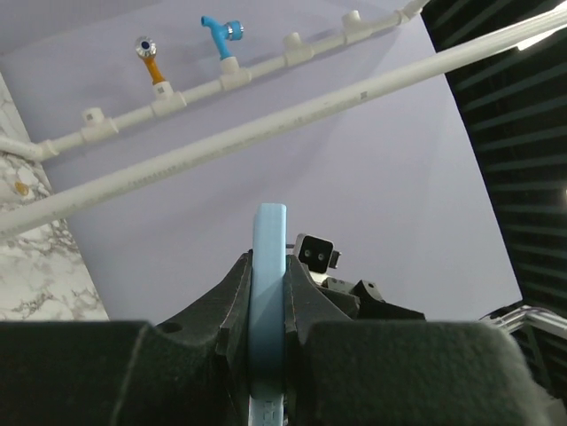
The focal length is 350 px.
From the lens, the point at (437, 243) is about 85 centimeters away.
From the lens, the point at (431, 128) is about 84 centimeters away.
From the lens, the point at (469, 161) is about 85 centimeters away.
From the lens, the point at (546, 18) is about 43 centimeters away.
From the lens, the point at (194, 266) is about 79 centimeters away.
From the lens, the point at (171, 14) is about 78 centimeters away.
